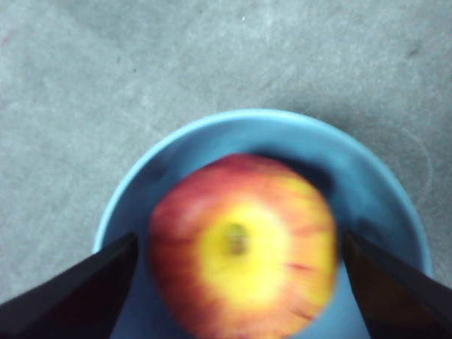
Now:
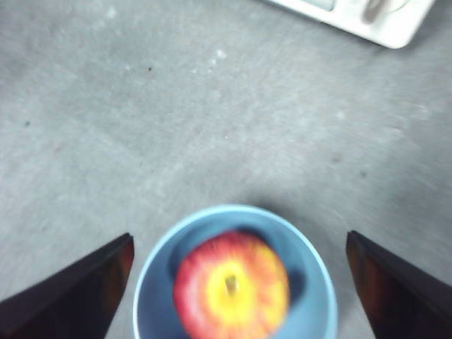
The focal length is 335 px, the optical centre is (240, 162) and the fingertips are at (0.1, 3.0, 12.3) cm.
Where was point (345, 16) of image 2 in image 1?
out of view
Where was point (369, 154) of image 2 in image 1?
out of view
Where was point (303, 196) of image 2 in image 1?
[359, 107]
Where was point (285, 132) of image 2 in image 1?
[334, 9]
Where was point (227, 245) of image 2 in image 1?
[235, 175]
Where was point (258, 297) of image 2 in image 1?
[284, 262]
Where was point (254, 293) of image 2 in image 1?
[277, 256]
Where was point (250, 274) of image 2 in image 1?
[271, 224]
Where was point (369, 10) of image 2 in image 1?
out of view
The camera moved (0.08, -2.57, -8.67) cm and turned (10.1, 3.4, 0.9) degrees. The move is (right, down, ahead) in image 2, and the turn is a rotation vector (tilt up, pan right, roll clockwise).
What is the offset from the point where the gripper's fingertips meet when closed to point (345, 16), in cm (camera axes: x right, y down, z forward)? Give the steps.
Match in image 1: out of view, so can't triangulate
Depth by eye ≈ 27.3 cm
Right of the camera = (x − centre x) × depth / focal length = (345 − 240) × 27.3 / 335 = 8.6 cm
Down from the camera = (y − centre y) × depth / focal length = (16 − 162) × 27.3 / 335 = -11.9 cm
Offset = (right, down, depth) − fingertips = (8.6, -11.9, 27.3) − (0.1, 3.0, 12.3) = (8.5, -14.9, 15.0) cm
Would the fingertips close on that exact spot? no
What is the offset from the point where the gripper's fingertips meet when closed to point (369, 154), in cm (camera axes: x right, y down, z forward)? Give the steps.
Match in image 1: out of view, so can't triangulate
Depth by eye ≈ 27.9 cm
Right of the camera = (x − centre x) × depth / focal length = (369 − 240) × 27.9 / 335 = 10.7 cm
Down from the camera = (y − centre y) × depth / focal length = (154 − 162) × 27.9 / 335 = -0.7 cm
Offset = (right, down, depth) − fingertips = (10.7, -0.7, 27.9) − (0.1, 3.0, 12.3) = (10.6, -3.7, 15.6) cm
Would the fingertips close on that exact spot? no
